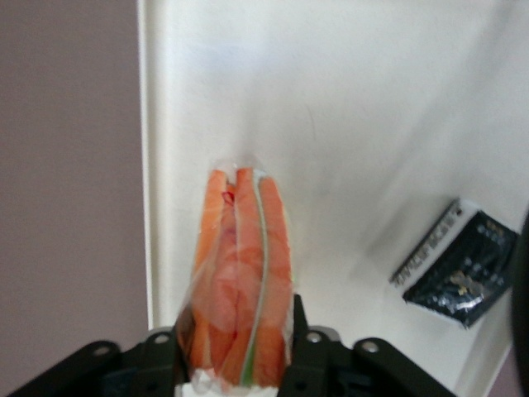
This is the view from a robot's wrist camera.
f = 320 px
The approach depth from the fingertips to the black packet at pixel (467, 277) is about 3.7 cm.
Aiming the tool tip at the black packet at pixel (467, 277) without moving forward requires 13.0 cm to the right and 0.1 cm up.
